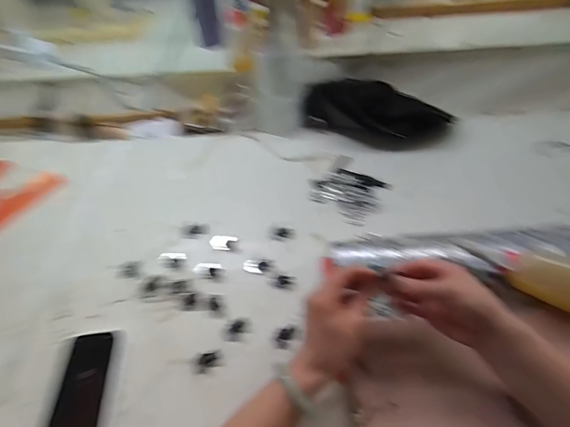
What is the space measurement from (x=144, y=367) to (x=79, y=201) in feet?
1.14

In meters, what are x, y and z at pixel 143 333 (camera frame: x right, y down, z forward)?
(-0.197, 0.167, 0.431)

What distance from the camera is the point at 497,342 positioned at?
1.045ft

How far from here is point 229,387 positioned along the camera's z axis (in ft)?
1.30

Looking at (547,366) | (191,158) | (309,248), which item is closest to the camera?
(547,366)

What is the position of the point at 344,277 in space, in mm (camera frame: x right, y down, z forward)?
(66, 72, 346)

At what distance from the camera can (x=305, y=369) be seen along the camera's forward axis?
0.33 meters

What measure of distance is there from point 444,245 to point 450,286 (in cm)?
16.6

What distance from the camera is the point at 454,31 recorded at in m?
1.01

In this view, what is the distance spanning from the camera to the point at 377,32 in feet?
2.64

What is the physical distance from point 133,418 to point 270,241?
299 millimetres

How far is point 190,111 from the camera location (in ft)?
2.57

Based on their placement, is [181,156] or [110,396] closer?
[110,396]

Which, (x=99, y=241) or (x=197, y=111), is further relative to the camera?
(x=197, y=111)

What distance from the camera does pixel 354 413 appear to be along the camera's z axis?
353 mm

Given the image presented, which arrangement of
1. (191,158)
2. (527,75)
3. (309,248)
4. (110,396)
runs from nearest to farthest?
1. (110,396)
2. (309,248)
3. (191,158)
4. (527,75)

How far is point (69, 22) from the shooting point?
2.800 ft

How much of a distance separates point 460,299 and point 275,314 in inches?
9.34

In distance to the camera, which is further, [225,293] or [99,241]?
[99,241]

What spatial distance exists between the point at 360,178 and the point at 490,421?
404 millimetres

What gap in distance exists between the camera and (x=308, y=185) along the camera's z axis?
59.8cm

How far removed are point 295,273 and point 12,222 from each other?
522 mm

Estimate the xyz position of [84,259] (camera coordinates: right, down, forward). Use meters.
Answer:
(-0.332, 0.077, 0.514)
